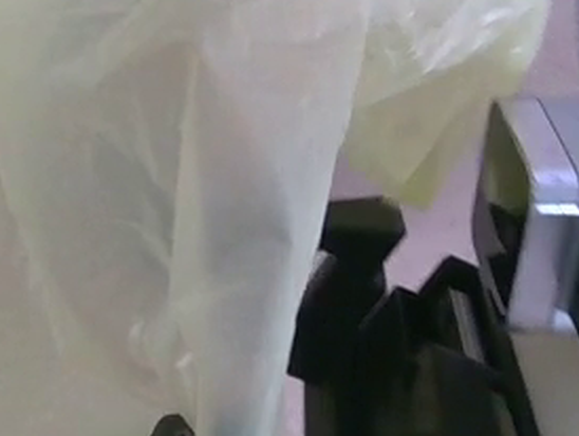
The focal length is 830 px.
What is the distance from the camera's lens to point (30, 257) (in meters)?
0.268

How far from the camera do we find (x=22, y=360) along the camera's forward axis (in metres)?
0.261

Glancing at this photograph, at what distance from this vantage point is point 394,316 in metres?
0.230

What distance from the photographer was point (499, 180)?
0.198 m

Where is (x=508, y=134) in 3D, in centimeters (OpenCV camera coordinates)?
(4.9, -1.9, 19.3)

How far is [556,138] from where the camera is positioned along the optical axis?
0.619 feet

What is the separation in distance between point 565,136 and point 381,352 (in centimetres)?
7.5

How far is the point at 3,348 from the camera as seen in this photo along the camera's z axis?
26.2cm

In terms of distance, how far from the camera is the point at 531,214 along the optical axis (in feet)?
0.580

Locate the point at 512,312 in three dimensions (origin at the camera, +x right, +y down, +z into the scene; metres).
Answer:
(0.050, 0.021, 0.197)

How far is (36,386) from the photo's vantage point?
258mm

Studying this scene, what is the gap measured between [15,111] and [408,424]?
0.505 ft

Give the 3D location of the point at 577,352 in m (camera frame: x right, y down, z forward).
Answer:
(0.063, 0.029, 0.194)

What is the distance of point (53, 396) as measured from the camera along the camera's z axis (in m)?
0.256
